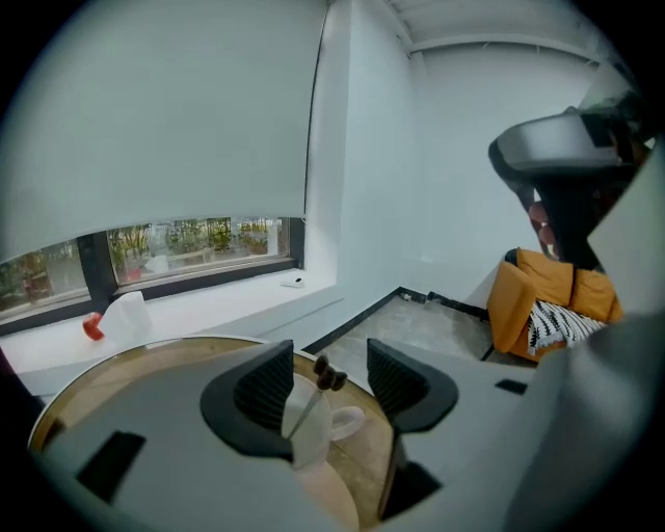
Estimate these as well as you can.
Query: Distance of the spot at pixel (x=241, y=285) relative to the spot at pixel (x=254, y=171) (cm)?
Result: About 46.0 cm.
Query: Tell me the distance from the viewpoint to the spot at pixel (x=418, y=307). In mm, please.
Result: The camera is 1255 mm from the spot at pixel (x=418, y=307).
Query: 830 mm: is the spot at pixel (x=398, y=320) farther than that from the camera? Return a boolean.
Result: true
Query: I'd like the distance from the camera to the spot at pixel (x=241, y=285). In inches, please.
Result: Maybe 24.1 in.
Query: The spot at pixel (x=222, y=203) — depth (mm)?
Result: About 459 mm from the camera.
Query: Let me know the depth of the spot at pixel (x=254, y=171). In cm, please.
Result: About 50.5 cm.
